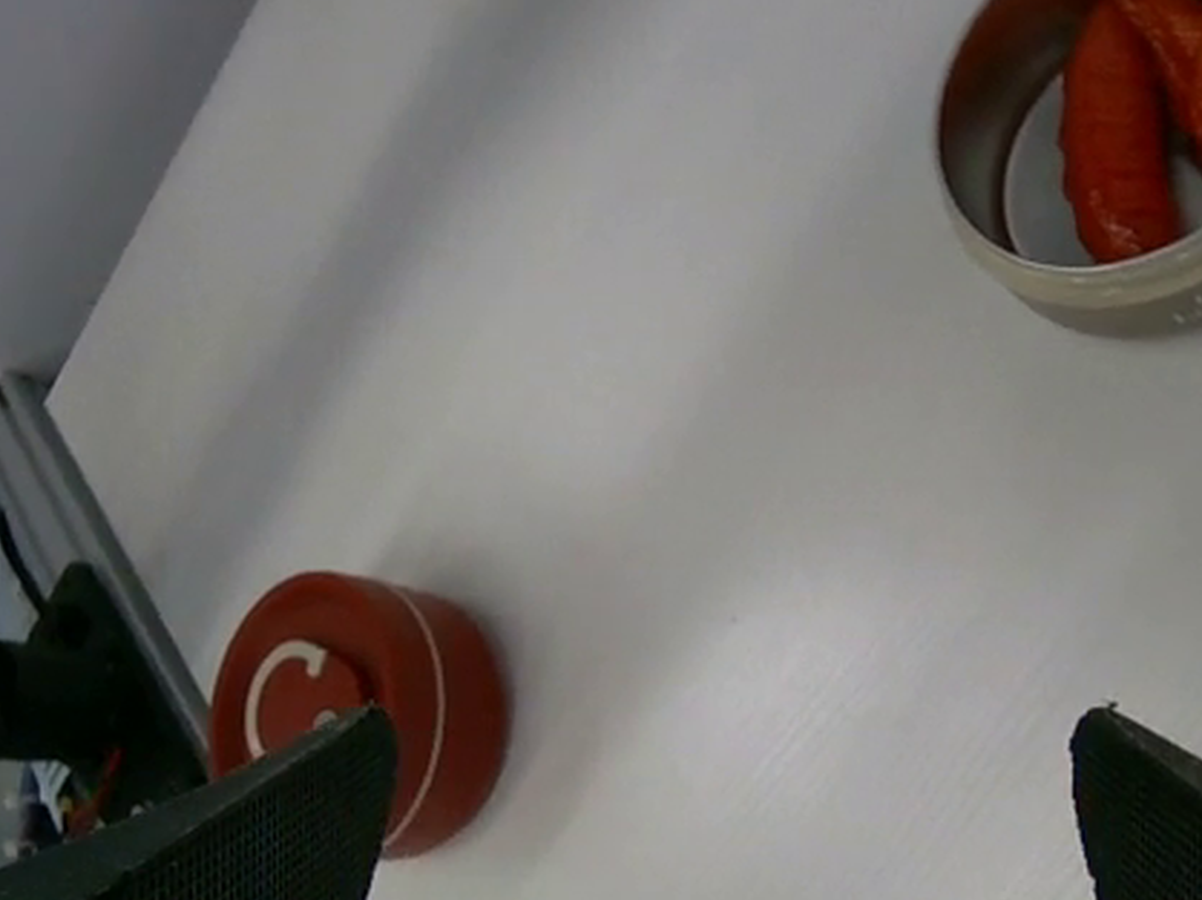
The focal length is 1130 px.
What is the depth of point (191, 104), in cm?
74.8
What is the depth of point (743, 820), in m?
0.395
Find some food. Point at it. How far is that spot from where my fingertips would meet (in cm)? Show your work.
Where the fingertips would meet: at (724, 732), depth ≈ 14.9 cm
Food: at (1114, 130), depth ≈ 32.7 cm
Forward = object depth − fingertip depth = 32.7 − 14.9 = 17.8 cm
Right of the fingertips ≈ 10.9 cm
Down from the fingertips ≈ -15.1 cm
Straight-line distance = √(forward² + right² + down²) = √(17.8² + 10.9² + (-15.1)²) = 25.8 cm
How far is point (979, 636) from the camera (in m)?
0.359
